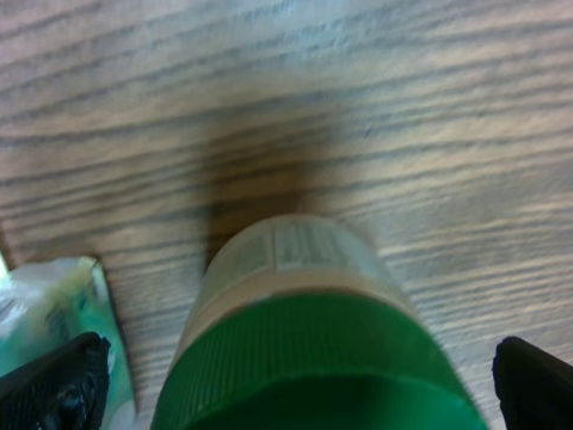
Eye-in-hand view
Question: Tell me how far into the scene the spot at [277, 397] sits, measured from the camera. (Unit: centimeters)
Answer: 6.2 centimeters.

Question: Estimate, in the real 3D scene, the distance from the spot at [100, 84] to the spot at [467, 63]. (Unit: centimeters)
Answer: 11.8 centimeters.

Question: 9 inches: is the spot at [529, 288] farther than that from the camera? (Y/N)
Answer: N.

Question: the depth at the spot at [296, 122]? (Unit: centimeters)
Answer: 12.8 centimeters.

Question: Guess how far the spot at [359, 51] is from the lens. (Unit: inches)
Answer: 4.8 inches.

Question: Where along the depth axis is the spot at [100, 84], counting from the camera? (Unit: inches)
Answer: 4.8 inches.

